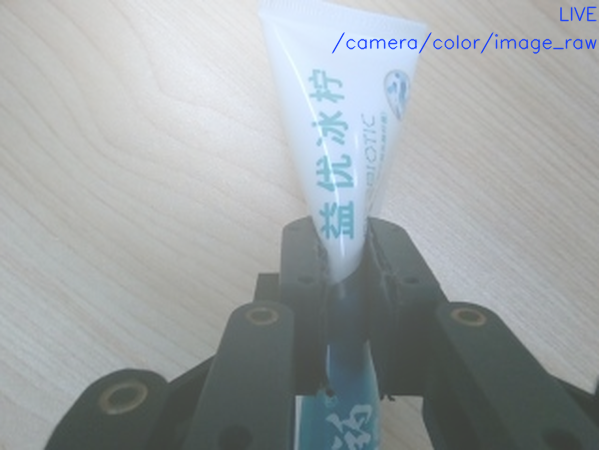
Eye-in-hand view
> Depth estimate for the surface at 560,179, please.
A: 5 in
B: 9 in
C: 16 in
A
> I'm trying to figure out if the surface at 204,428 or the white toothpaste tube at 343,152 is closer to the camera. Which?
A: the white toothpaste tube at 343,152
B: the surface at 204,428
B
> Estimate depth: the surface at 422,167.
5 in
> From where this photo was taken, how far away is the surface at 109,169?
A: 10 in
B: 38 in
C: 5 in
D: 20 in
C
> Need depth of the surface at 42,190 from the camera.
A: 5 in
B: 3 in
A
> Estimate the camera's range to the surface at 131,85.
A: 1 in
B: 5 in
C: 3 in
B
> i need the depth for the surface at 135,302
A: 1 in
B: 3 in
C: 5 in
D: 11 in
C
